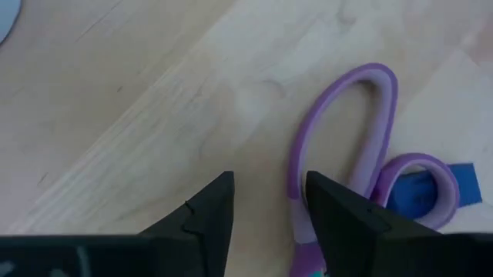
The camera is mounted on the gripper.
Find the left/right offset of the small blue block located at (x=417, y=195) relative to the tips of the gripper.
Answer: right 6.4 cm
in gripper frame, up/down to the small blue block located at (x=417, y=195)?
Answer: down 0.4 cm
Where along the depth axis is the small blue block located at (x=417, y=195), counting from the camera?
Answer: around 10.8 cm
